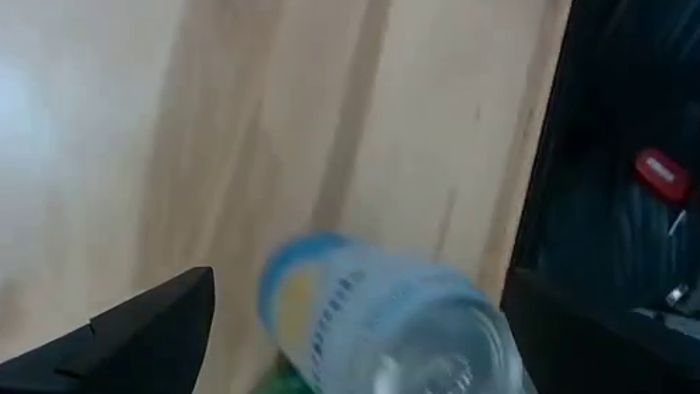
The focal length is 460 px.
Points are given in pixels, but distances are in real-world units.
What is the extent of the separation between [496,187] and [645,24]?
0.601 ft

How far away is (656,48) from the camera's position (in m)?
0.368

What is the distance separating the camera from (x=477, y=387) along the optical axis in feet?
0.484

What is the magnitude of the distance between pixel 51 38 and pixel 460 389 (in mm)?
215

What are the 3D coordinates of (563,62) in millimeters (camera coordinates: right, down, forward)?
(146, -92, 327)

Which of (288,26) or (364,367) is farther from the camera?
(288,26)

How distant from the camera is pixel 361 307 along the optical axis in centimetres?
15.0

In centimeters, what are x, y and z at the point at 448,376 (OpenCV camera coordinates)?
(3.1, 5.6, 14.4)

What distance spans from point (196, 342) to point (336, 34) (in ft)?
0.651

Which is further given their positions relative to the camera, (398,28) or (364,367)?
(398,28)

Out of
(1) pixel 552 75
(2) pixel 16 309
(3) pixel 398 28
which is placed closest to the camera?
(2) pixel 16 309

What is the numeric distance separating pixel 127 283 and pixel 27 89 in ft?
0.317

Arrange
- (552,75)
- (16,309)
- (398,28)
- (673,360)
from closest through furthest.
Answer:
1. (673,360)
2. (16,309)
3. (398,28)
4. (552,75)

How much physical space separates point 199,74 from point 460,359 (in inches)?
6.77

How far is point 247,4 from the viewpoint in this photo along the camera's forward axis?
22.7cm

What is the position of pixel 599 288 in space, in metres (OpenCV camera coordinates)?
(0.190, 0.071, 0.362)

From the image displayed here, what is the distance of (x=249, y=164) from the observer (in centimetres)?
23.4

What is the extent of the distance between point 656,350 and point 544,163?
27.5cm

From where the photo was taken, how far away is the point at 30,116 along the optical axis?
0.189m

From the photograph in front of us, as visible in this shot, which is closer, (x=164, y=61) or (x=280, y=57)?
(x=164, y=61)

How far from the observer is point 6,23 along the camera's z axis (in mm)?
183

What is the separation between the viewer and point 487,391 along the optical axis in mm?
149

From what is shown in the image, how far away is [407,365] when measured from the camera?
5.47 inches
